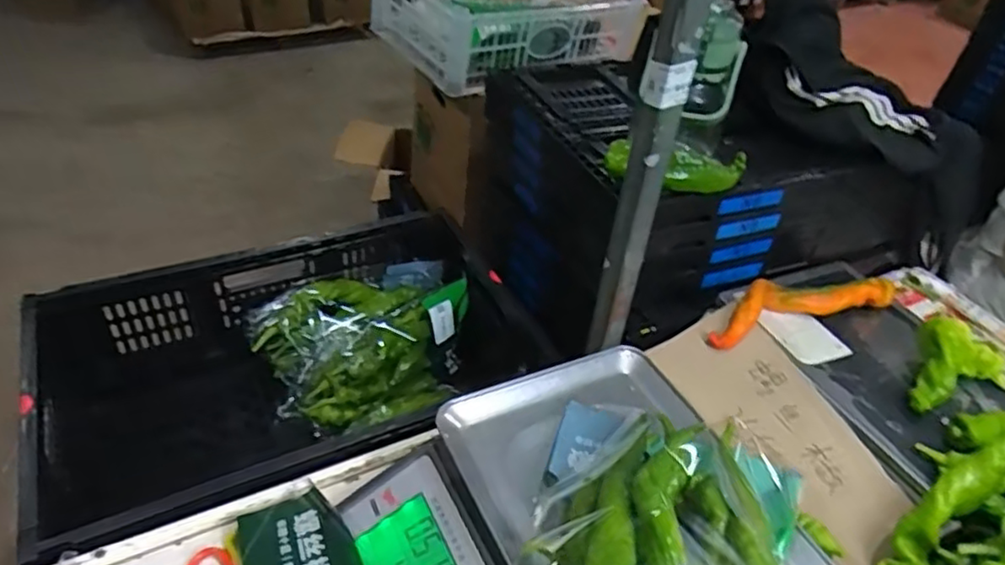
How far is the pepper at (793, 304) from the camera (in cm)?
80.6
